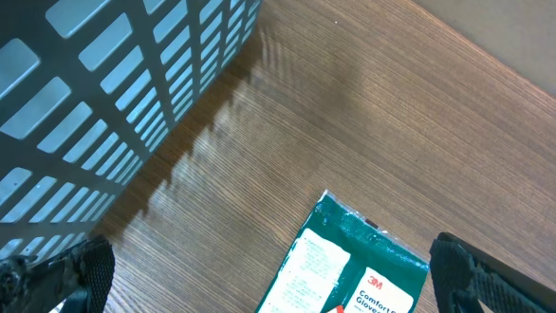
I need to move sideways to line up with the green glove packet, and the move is 2.9 inches right.
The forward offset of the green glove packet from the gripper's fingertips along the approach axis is 5.7 inches.
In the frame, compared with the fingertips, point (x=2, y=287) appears lower.
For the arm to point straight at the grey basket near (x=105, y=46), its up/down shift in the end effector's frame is 2.0 inches up.
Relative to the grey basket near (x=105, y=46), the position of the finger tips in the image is lower.
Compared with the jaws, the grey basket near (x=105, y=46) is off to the left.
